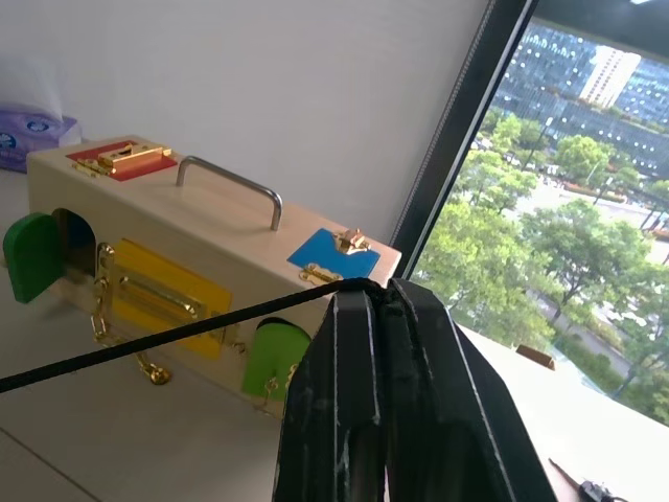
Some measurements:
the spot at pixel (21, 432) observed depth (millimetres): 278
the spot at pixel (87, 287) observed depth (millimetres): 357
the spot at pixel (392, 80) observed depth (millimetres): 599
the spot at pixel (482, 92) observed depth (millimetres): 576
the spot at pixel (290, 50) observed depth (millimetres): 620
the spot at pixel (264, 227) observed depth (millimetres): 325
